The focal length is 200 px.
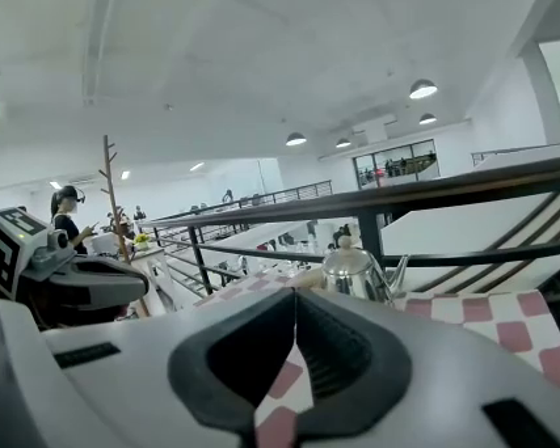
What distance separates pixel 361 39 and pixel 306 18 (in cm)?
112.1

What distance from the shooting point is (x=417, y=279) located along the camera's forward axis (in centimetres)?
181.8

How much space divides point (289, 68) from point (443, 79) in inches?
151.30

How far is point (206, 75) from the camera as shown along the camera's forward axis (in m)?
3.06

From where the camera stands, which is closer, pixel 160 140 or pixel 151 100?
pixel 151 100

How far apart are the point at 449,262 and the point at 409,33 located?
4.11 meters

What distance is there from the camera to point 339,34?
233.3cm

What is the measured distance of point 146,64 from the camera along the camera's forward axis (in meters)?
2.38

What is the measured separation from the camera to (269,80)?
3537 millimetres

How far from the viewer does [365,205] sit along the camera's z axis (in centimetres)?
56.0

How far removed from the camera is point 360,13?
6.057 feet

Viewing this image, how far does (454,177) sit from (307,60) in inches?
157.83

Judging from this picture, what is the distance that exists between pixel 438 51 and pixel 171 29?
4.86 meters

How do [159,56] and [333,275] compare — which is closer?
[333,275]

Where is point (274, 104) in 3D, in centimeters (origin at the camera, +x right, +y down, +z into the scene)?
(-17.8, -299.3, 441.8)

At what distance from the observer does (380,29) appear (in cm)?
209.7

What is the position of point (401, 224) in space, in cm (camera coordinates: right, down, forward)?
(127.3, 3.6, 186.5)

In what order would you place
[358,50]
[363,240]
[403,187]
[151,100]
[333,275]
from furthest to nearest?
[151,100]
[358,50]
[363,240]
[403,187]
[333,275]

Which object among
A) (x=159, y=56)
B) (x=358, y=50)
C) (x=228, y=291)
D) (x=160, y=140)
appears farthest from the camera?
(x=160, y=140)

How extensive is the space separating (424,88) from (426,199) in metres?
3.61

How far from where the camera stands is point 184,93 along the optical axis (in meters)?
3.41

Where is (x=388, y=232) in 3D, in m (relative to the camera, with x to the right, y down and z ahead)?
(1.126, 0.112, 1.894)

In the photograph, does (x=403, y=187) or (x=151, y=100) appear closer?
(x=403, y=187)
